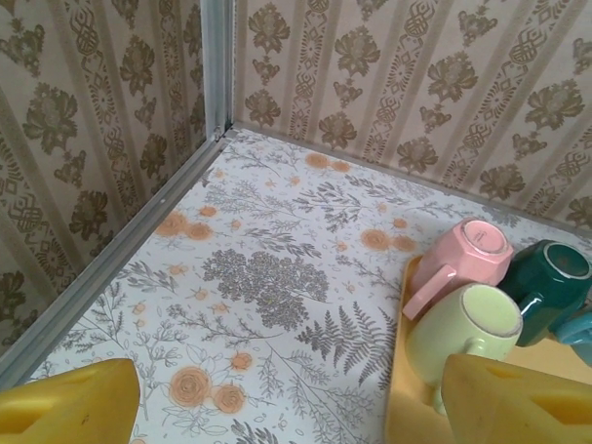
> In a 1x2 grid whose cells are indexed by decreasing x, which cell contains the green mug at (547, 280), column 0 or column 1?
column 0
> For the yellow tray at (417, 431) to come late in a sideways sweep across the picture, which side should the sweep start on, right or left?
left
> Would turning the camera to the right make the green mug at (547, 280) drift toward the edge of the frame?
no
